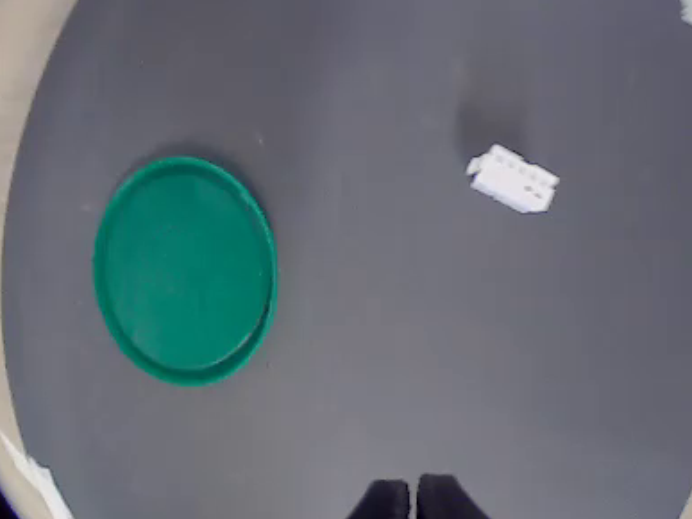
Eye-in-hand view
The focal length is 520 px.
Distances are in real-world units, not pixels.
Judging from the image, how far is the spot at [648, 469] from the spot at [338, 179]?
Answer: 186 mm.
distance from camera to the spot at [465, 93]?
Answer: 183 mm.
Between the spot at [435, 244] and the spot at [168, 355], how far is it?
Answer: 113 mm.
What's the depth of the spot at [168, 355] in this frame?
Answer: 180 mm.
